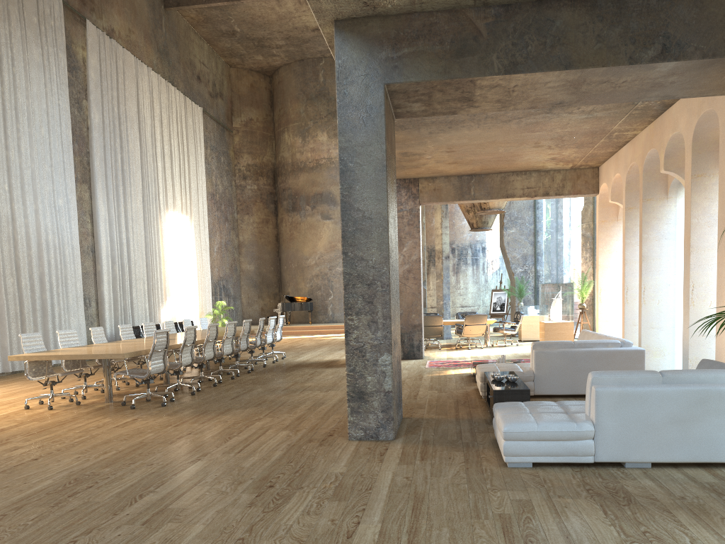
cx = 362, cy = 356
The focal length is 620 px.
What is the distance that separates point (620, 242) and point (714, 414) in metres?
9.06

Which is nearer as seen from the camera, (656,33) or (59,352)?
(656,33)

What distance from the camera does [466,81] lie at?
18.3 ft

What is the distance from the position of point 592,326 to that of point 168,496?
14.8 meters

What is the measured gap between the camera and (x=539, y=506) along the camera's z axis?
393 cm

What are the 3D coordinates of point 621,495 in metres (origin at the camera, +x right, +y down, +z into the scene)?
(1.70, 0.92, 4.09)

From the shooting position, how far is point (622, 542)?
3324 mm

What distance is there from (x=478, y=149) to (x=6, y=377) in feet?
33.6

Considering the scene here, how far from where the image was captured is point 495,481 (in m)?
4.50

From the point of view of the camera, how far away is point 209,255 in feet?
79.8

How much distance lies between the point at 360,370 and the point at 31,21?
13.1 metres

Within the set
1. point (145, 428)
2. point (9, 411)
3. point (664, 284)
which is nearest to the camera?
point (145, 428)

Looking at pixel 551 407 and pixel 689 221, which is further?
pixel 689 221

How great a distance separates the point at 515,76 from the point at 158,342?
17.9 feet

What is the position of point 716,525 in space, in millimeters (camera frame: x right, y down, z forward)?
(2003, 959, 3517)

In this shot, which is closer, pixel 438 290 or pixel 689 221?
pixel 689 221

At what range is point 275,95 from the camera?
1096 inches

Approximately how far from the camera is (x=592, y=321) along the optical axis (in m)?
17.0

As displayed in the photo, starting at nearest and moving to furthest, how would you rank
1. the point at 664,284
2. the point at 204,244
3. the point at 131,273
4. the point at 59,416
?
the point at 59,416 < the point at 664,284 < the point at 131,273 < the point at 204,244

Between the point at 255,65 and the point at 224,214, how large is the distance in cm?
681

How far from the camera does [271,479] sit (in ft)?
15.5

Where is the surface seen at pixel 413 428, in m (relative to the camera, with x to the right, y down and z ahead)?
(0.52, 0.75, 6.38)

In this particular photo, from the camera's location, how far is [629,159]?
10559 millimetres
